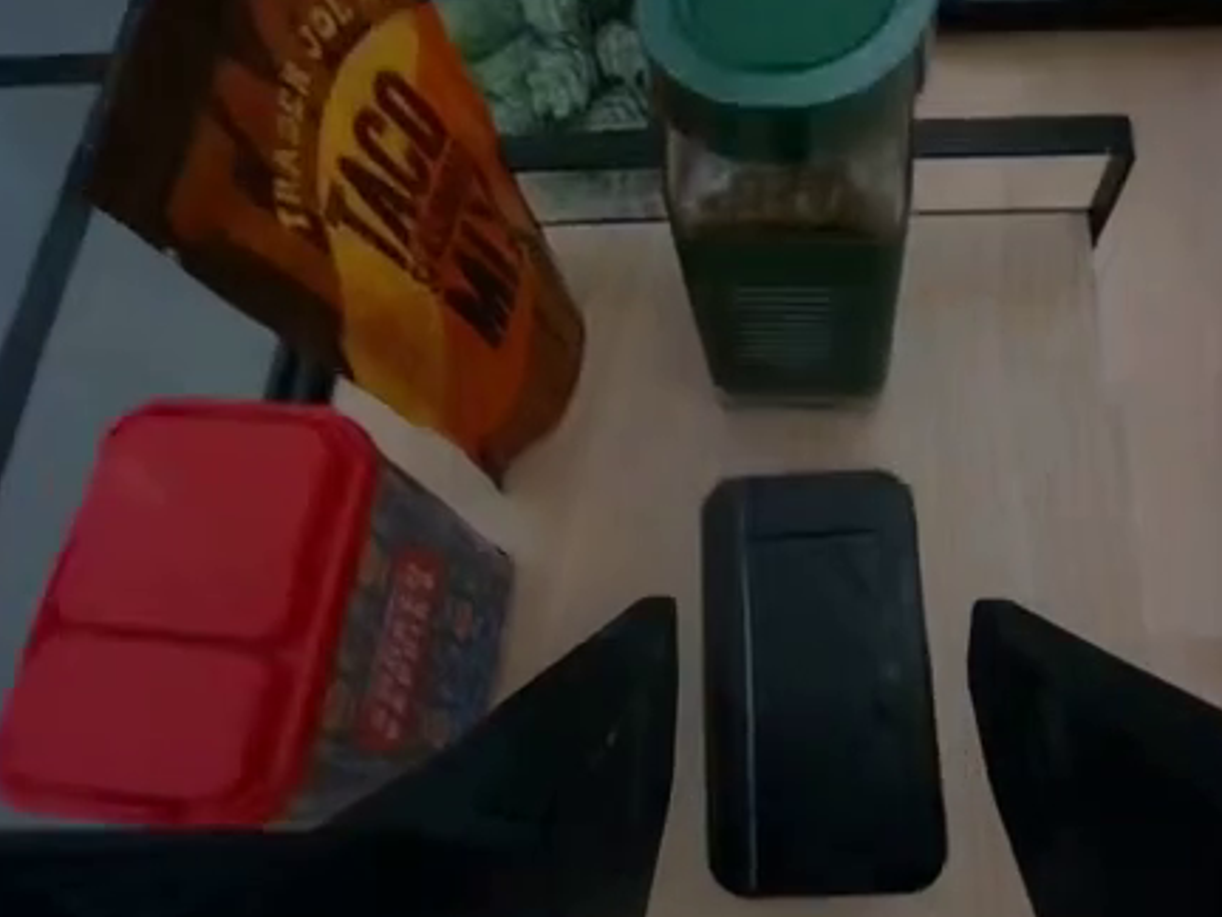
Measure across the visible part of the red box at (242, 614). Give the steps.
Real size ≈ 8.0 cm
Endpoints: (40, 604), (503, 629)
Size in pixels = √((503 - 40)² + (629 - 604)²) = 464 px
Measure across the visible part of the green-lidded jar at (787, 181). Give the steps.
Real size ≈ 4.0 cm
Endpoints: (666, 181), (912, 181)
Size in pixels = 912 - 666 = 246 px
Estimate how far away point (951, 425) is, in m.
0.203
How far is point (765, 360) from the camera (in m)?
0.192
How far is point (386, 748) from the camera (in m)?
0.150
